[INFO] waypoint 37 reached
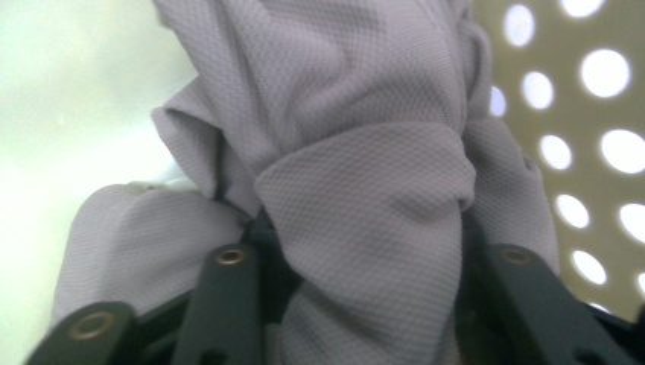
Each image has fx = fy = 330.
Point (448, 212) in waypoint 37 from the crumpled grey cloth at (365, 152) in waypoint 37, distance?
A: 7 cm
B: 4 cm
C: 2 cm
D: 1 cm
C
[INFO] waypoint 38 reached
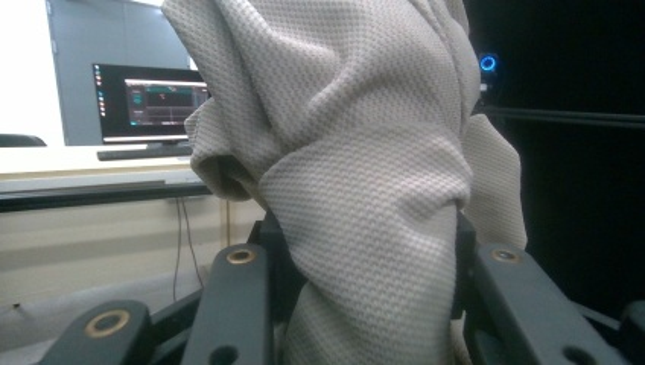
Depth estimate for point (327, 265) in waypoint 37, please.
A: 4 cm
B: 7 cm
B
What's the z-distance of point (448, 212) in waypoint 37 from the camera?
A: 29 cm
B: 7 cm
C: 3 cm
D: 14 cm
B
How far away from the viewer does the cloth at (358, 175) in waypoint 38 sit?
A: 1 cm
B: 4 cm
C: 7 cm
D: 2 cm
C
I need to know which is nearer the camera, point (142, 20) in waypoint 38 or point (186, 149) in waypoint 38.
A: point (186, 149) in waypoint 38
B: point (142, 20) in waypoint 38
A
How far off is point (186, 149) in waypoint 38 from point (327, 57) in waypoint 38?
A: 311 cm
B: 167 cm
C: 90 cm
B
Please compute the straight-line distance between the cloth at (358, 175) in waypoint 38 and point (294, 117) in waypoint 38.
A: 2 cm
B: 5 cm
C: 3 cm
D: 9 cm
A
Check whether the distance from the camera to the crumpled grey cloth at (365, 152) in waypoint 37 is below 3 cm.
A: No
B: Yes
A
